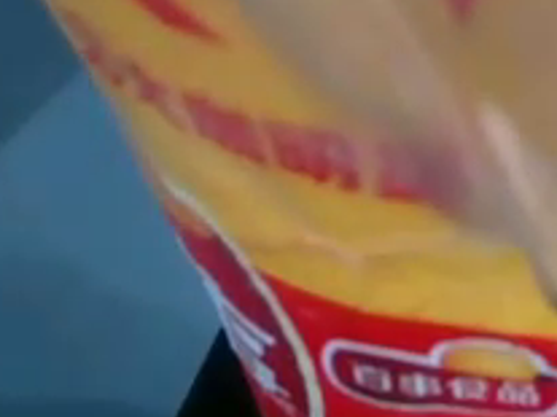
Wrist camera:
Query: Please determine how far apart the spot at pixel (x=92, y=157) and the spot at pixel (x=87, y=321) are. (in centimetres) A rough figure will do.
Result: 7 centimetres.
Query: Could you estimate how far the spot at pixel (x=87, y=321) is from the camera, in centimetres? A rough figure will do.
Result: 28 centimetres.
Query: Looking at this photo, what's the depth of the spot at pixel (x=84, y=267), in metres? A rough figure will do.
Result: 0.29 metres.
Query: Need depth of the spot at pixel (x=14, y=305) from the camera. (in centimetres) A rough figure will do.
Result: 28 centimetres.
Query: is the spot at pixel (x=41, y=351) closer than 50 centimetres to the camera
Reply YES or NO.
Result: YES.
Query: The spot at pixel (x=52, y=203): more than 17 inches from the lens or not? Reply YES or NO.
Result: NO.
